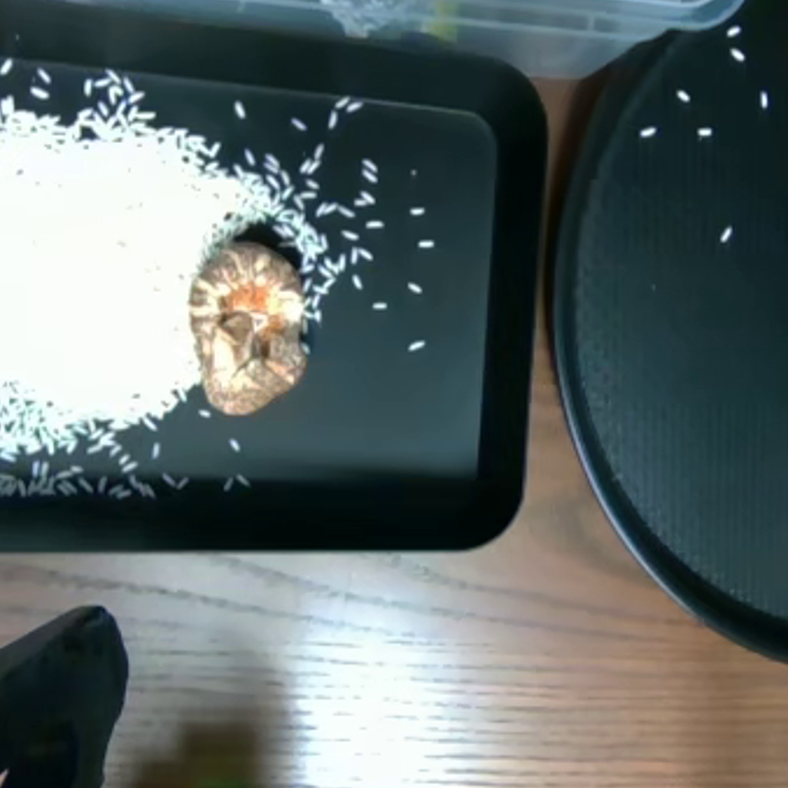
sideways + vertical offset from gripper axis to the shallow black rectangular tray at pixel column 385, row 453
Left 4.1cm; down 9.9cm.
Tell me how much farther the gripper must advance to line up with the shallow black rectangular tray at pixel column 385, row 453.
20.4cm.
